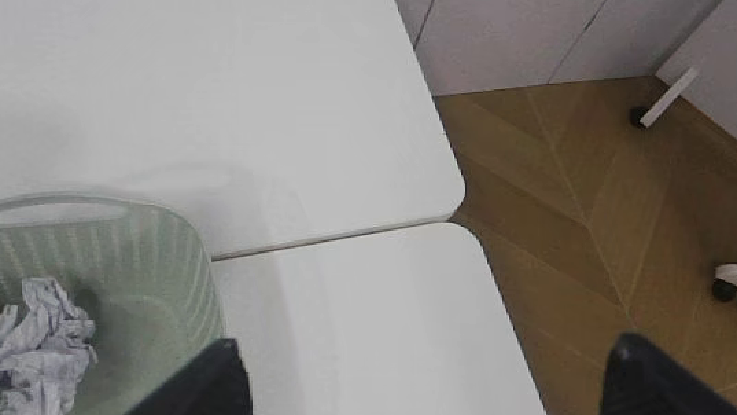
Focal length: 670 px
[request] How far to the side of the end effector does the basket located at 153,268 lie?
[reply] left 0.161 metres
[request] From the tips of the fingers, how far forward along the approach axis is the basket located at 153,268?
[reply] 0.266 metres
